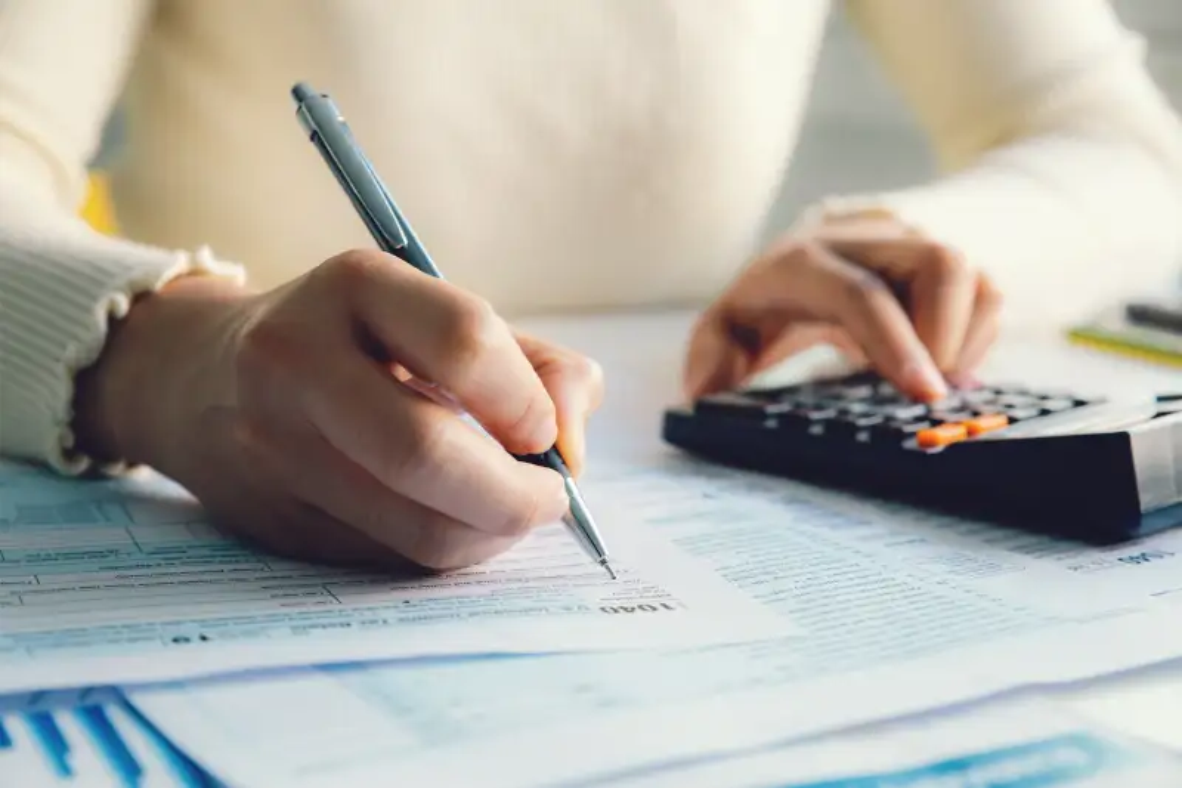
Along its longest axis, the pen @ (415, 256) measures 132 mm.
